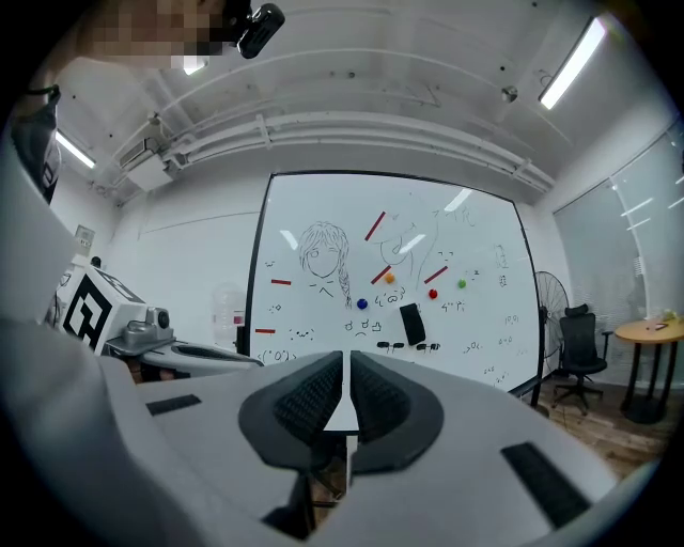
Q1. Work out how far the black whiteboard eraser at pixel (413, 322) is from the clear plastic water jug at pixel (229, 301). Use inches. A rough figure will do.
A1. 51 inches

